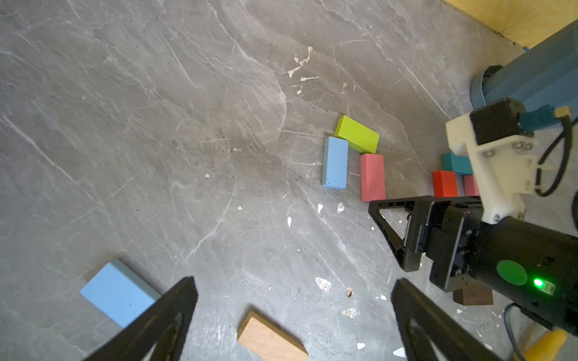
(1) After a horizontal flip of the picture, which one should I tell a viewer is the rightmost, the blue block @ (x=117, y=291) or the green block @ (x=352, y=131)? Answer in JSON.
Solution: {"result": "the blue block"}
(2) If the blue block @ (x=117, y=291) were picked up and set down right beside the green block @ (x=352, y=131), would it have moved mostly away from the camera or toward the camera? Answer in JSON.
Solution: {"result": "away from the camera"}
(3) If some code reports x(the pink block @ (x=372, y=161)) > x(the blue block @ (x=117, y=291)) for this photo, which way across the image, left or right, does its x-axis run? Answer in JSON.
Solution: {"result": "right"}
(4) Suppose someone stood far beyond both objects, looking straight back toward the camera. Which would be nearer to them, the blue block @ (x=117, y=291) or the pink block @ (x=372, y=161)? Answer in JSON.
Solution: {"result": "the pink block"}
(5) Which direction, left or right, do you sweep the green block @ (x=352, y=131) to get it closer to the gripper, as the camera sees it? Answer in JSON.
Solution: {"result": "left"}
